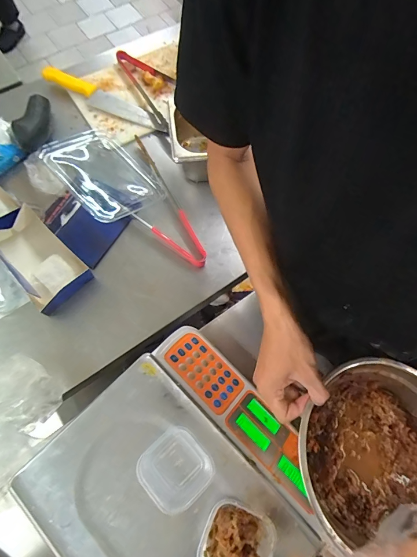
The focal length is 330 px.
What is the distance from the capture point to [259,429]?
482mm

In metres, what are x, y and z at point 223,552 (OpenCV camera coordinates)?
(0.017, 0.305, 0.368)

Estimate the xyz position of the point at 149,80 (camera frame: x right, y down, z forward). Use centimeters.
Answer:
(-14.5, -48.3, 80.7)

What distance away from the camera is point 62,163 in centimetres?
68.0

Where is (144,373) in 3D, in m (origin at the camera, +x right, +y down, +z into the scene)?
(-0.090, 0.134, 0.463)

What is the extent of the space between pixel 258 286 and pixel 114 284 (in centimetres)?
33.5

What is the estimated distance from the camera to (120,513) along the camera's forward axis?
406 millimetres

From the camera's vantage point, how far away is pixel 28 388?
19.48 inches

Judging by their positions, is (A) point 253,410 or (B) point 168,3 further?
(B) point 168,3

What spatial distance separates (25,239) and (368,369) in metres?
0.622

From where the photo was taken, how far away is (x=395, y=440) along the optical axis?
1.511 ft

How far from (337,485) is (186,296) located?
375mm

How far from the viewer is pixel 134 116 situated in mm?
778

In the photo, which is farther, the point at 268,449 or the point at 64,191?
the point at 64,191

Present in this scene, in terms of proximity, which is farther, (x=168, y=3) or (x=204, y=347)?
(x=168, y=3)

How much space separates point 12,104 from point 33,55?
5.076ft

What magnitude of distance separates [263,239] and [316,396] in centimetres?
20.2

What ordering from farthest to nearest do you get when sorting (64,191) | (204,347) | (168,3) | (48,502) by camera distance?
(168,3), (64,191), (204,347), (48,502)

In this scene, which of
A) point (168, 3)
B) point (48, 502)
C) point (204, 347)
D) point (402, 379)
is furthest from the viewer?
point (168, 3)

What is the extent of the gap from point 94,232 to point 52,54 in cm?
194.9

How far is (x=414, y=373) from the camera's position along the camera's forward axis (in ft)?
1.473

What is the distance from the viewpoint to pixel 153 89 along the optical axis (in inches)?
31.49

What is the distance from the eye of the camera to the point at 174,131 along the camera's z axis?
2.110ft
